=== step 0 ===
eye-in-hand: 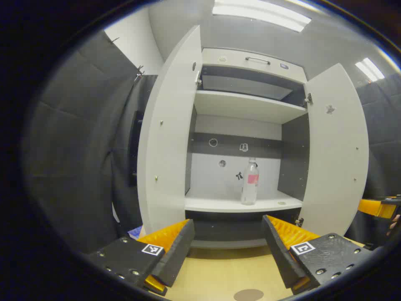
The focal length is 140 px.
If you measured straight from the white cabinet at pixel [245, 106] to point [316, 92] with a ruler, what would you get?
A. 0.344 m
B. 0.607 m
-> A
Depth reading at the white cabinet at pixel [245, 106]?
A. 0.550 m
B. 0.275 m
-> A
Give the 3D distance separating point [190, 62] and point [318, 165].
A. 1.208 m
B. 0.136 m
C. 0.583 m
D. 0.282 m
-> C
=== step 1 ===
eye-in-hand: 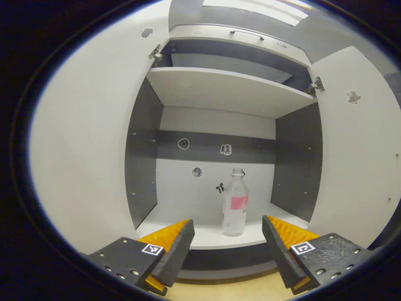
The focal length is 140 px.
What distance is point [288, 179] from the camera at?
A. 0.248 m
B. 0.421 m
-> B
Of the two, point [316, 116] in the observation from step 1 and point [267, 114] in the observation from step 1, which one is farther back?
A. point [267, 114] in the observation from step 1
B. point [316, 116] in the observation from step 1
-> A
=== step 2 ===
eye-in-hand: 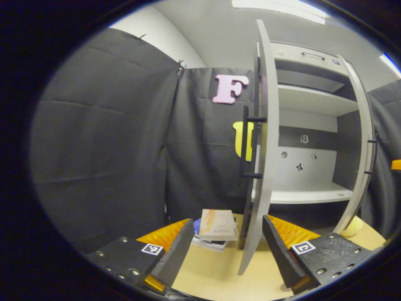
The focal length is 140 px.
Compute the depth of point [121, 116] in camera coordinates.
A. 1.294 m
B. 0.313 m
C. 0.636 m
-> C
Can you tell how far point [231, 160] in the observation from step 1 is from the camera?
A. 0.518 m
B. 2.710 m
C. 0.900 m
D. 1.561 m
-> A
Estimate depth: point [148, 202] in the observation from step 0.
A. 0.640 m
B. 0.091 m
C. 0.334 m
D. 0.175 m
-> D
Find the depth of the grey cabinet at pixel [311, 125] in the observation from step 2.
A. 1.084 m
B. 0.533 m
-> B
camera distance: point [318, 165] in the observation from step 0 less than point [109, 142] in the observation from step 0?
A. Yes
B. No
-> A
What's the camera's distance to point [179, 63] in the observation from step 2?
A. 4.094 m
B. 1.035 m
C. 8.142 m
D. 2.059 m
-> B
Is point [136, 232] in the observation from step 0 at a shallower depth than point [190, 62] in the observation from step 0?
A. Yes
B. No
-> B
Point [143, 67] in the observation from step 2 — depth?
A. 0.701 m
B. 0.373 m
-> A
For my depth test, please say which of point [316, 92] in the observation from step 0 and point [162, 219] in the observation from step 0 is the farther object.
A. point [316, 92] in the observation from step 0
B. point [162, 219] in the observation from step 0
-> A
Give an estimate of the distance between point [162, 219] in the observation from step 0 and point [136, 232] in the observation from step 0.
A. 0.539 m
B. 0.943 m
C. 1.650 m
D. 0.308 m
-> A
